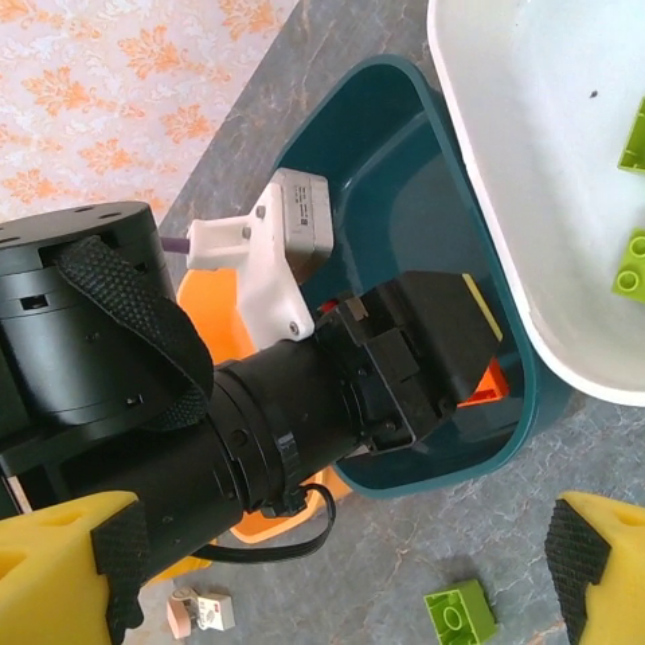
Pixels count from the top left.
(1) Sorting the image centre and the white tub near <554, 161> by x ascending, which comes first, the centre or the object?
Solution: the centre
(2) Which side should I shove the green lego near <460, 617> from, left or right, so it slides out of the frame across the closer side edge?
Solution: left
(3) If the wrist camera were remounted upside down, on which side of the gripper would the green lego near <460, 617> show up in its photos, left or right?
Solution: left
